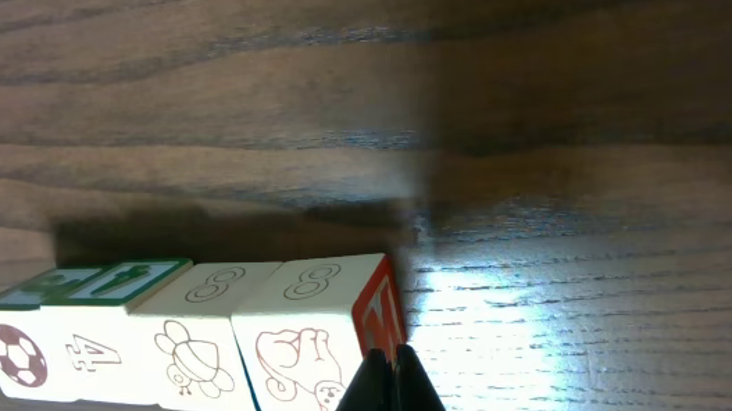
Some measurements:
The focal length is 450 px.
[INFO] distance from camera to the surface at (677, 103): 9.0 centimetres.
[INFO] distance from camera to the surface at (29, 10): 12.9 centimetres.
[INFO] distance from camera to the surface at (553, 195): 10.2 centimetres.
